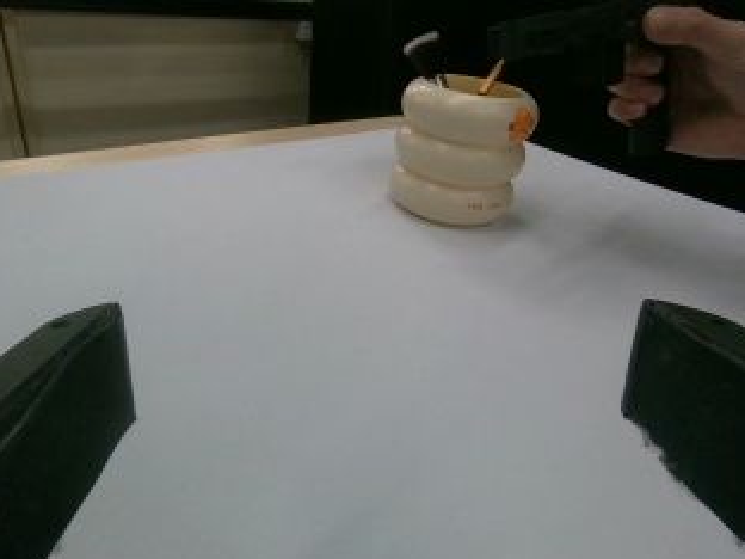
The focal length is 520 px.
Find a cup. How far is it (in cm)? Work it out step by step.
Pixel: (464, 134)
Endpoints: (398, 141), (523, 160)
Size in the image = sqrt((523 - 398)^2 + (160 - 141)^2) = 126 px
Real size ≈ 9.5 cm
Distance from the camera = focal length * real size / size in the image = 520 * 9.5 / 126 = 39.2 cm
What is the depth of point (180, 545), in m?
0.169
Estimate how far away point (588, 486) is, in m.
0.207
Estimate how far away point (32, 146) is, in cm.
138.8
